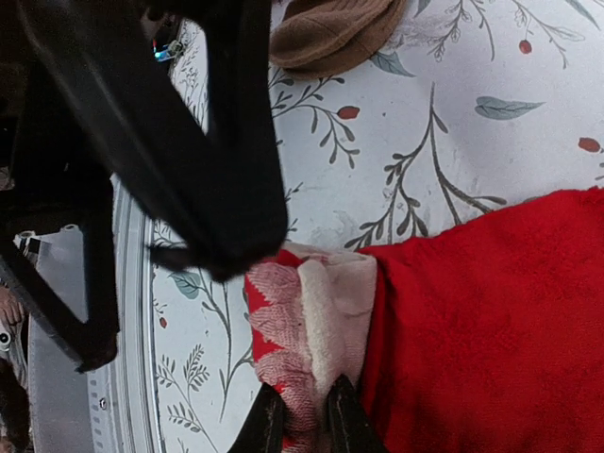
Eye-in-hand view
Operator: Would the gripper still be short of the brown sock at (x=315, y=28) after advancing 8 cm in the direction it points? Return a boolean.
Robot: true
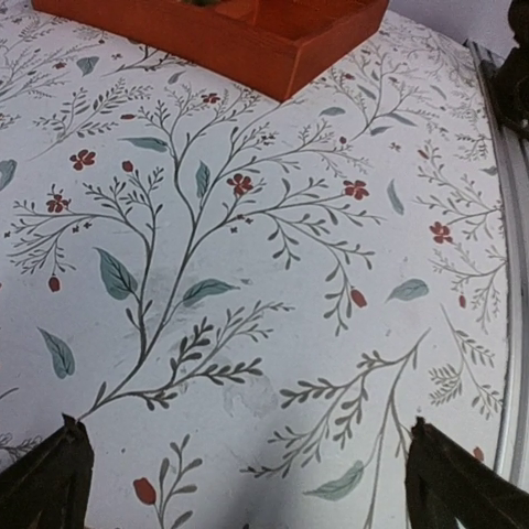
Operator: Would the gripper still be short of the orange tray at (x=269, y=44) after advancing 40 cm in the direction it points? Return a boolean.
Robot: false
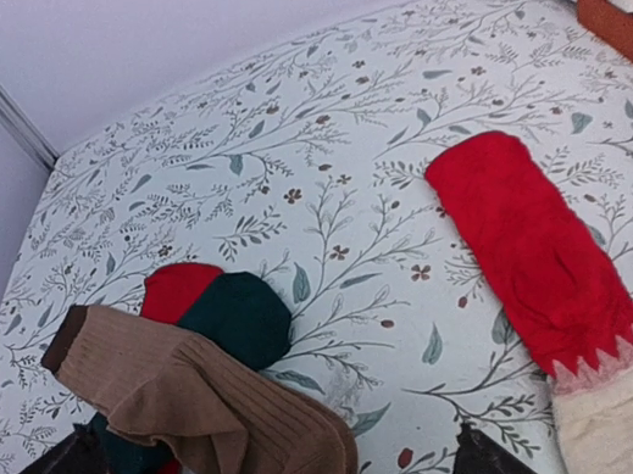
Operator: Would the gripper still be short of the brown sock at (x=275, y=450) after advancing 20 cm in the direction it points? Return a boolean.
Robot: false
